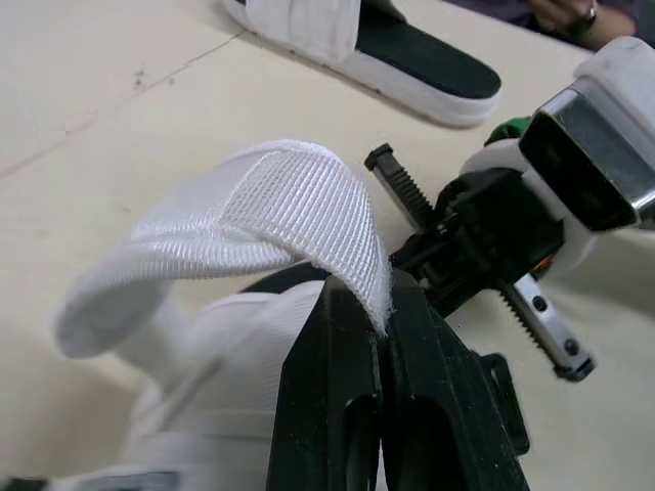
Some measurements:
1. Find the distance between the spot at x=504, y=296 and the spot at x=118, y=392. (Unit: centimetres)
15.5 cm
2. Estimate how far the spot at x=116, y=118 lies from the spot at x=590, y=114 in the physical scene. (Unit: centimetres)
25.9 cm
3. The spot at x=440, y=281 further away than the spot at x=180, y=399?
Yes
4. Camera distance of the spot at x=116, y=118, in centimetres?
25.6 cm
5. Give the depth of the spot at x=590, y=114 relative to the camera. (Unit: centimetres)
10.8 cm
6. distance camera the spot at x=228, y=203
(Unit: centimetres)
7.3 cm
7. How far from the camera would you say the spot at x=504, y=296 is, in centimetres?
16.0 cm
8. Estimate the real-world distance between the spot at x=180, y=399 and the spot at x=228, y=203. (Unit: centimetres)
6.4 cm
